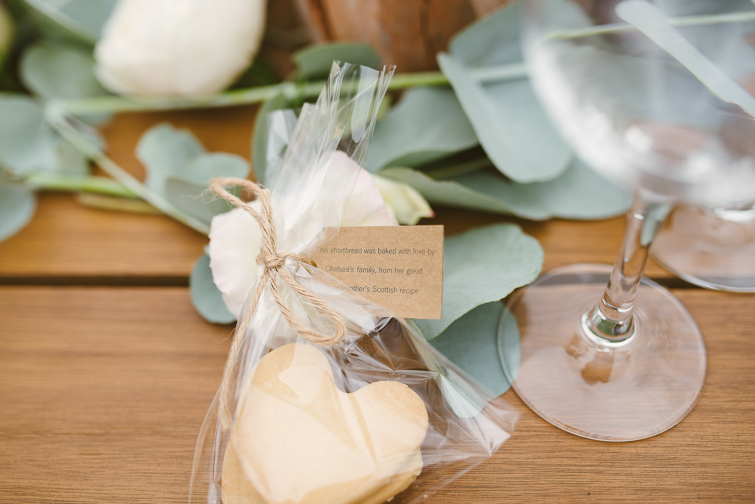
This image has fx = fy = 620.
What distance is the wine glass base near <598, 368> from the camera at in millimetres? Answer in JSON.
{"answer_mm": 214}
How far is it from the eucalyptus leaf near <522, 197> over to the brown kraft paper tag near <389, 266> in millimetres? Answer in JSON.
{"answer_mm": 93}
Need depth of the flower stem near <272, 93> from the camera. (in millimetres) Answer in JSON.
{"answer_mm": 310}
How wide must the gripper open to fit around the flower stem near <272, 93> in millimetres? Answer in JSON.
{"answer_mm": 6}
